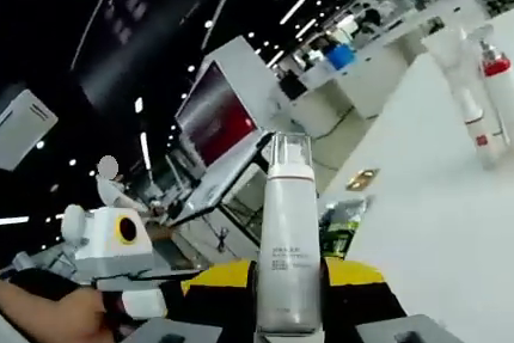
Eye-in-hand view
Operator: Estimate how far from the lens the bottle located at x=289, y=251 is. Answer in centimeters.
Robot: ~10.5 cm
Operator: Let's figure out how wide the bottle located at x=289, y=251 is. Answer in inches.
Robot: ~1.0 in
